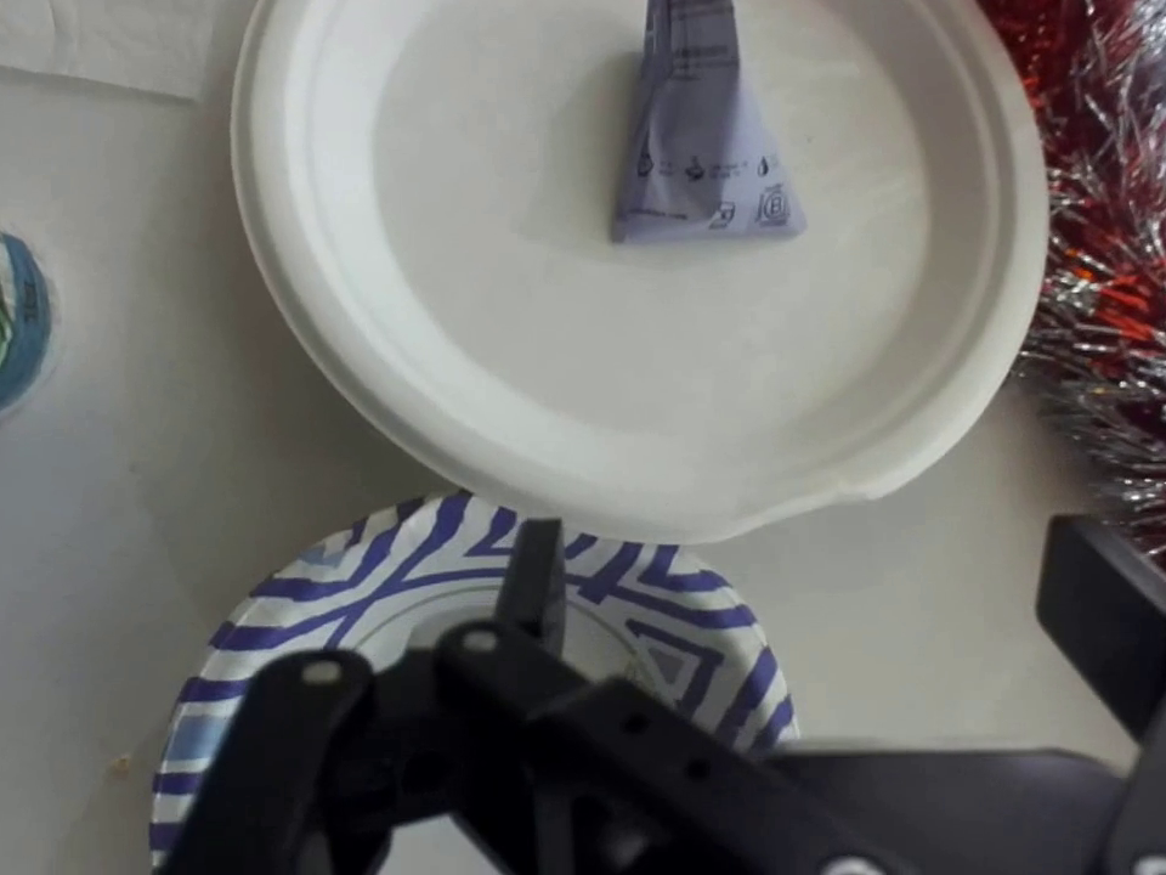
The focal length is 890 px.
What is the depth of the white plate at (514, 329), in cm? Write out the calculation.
Actual size ≈ 20.4 cm
Edges: (262, 272), (1042, 272)
Apparent size = 1042 − 262 = 780 px
Depth = focal length × actual size / apparent size = 890 × 20.4 / 780 = 23.3 cm
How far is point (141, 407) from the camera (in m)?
0.235
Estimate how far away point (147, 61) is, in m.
0.247
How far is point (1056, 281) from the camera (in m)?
0.256
